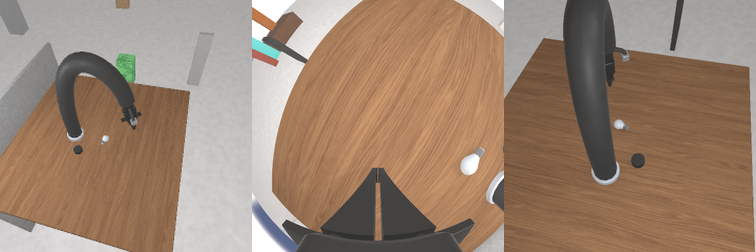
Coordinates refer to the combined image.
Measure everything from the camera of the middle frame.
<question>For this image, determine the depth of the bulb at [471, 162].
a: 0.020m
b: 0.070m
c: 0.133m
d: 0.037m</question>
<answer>c</answer>
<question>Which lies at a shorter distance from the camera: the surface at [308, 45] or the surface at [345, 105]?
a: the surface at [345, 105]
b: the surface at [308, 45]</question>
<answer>a</answer>
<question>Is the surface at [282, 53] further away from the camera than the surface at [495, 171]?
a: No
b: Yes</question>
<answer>b</answer>
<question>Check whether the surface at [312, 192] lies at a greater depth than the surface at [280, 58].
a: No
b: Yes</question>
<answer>a</answer>
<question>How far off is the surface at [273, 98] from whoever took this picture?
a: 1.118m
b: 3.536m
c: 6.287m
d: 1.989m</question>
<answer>a</answer>
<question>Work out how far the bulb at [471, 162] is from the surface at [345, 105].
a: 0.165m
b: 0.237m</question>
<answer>b</answer>
